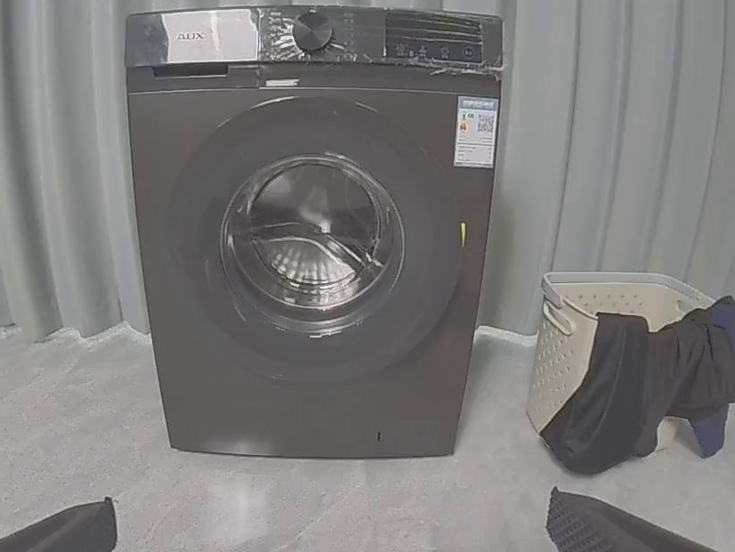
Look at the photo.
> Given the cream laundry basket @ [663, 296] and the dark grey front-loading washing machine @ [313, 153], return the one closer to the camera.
The dark grey front-loading washing machine is nearer the lens.
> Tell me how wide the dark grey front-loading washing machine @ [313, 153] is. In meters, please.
Approximately 0.581 m.
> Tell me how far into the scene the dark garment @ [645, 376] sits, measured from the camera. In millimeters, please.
Maybe 741 mm.
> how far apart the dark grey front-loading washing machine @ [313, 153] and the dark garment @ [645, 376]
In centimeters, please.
It comes to 71.9 cm.
